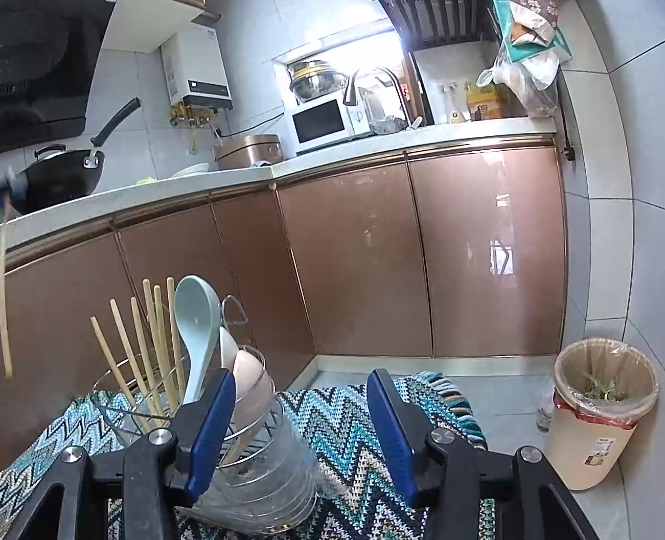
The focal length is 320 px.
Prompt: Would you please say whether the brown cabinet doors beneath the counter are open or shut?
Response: Shut

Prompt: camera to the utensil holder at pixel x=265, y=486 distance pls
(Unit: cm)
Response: 15 centimeters

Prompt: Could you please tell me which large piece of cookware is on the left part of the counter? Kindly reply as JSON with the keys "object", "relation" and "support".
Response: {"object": "black wok", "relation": "on", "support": "counter"}

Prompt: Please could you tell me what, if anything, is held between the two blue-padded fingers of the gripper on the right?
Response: Nothing

